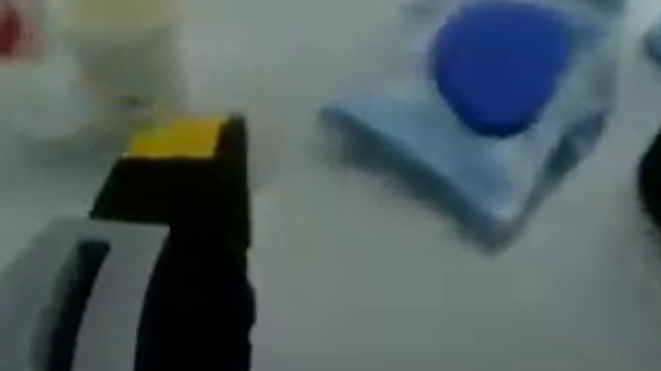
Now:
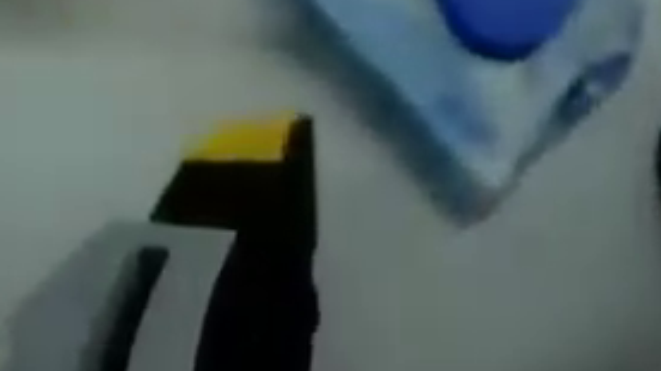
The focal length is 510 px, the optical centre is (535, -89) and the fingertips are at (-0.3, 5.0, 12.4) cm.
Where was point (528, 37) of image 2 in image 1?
[522, 114]
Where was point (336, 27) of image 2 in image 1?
[380, 135]
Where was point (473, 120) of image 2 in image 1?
[490, 180]
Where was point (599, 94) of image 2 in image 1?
[584, 147]
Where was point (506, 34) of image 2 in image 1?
[505, 116]
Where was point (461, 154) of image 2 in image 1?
[483, 205]
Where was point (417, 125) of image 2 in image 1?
[449, 190]
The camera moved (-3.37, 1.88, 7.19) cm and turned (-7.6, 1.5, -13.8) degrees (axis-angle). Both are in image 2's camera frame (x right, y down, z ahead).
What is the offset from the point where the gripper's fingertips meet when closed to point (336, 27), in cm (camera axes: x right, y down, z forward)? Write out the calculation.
In image 1: (380, 135)
Lens distortion: too large to triangulate
Depth by eye ≈ 15.1 cm
Right of the camera ≈ -6.4 cm
Down from the camera ≈ 3.7 cm
Offset = (right, down, depth) - fingertips = (-6.4, 3.7, 15.1) - (-0.3, 5.0, 12.4) = (-6.1, -1.3, 2.7) cm
Would closing now pinch that exact spot? no
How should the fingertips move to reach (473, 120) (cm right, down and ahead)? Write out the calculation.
In image 1: (490, 180)
Lens distortion: too large to triangulate
Depth by eye ≈ 16.2 cm
Right of the camera ≈ -2.1 cm
Down from the camera ≈ 7.1 cm
Offset = (right, down, depth) - fingertips = (-2.1, 7.1, 16.2) - (-0.3, 5.0, 12.4) = (-1.8, 2.1, 3.8) cm
Would closing now pinch that exact spot? no
